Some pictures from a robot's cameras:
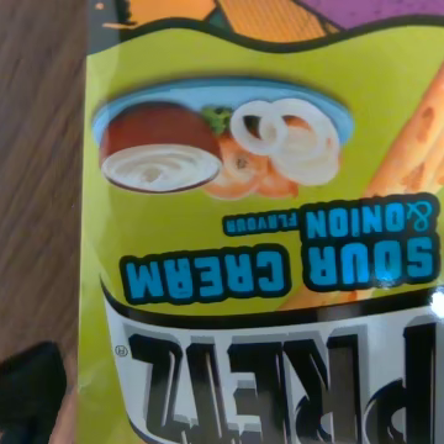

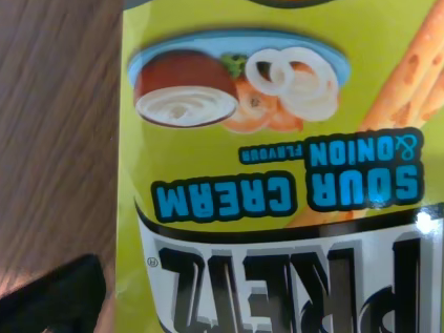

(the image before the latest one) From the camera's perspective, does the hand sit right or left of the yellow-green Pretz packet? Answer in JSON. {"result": "left"}
